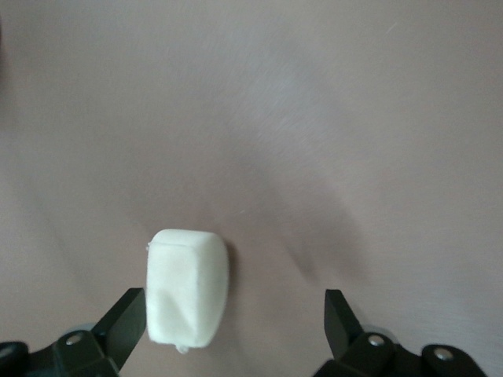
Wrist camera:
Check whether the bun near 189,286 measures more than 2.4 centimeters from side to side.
Yes.
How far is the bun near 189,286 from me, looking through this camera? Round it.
About 6 inches.
